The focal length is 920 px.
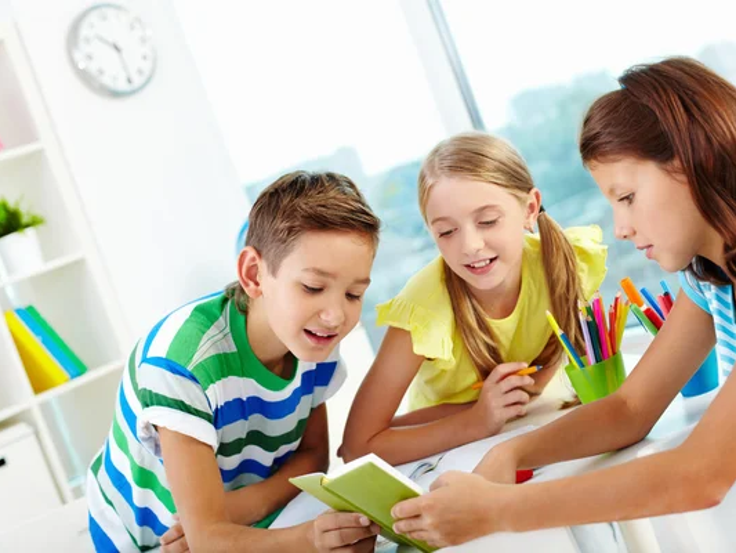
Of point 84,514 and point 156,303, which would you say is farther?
point 156,303

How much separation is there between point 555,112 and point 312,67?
3.38 feet

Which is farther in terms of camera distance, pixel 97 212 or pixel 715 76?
pixel 97 212

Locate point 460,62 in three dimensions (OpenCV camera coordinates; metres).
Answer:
(0.32, -0.74, 3.22)

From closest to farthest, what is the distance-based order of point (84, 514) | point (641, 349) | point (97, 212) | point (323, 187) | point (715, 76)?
point (715, 76)
point (323, 187)
point (641, 349)
point (84, 514)
point (97, 212)

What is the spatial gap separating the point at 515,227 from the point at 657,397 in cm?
45

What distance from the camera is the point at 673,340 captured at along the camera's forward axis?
1.18 meters

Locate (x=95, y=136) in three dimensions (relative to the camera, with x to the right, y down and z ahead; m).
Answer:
(-0.91, -0.47, 3.07)

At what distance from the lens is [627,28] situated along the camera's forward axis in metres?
2.43

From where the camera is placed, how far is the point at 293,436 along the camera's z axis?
1.44 m

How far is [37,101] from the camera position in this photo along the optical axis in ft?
9.42

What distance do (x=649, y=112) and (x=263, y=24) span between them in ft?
8.67

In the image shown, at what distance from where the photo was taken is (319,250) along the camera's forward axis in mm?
1243

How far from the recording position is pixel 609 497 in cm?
87

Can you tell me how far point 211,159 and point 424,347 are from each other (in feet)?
6.69

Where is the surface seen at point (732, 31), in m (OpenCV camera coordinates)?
(0.85, -0.57, 2.15)

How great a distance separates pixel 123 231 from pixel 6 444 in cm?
81

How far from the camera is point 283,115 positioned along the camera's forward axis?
11.5 feet

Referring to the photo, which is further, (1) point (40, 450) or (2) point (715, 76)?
(1) point (40, 450)

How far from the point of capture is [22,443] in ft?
8.71

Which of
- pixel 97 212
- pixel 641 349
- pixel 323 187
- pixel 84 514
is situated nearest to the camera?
pixel 323 187

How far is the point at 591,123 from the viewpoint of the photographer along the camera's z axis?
3.65 feet

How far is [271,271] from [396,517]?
0.48 m
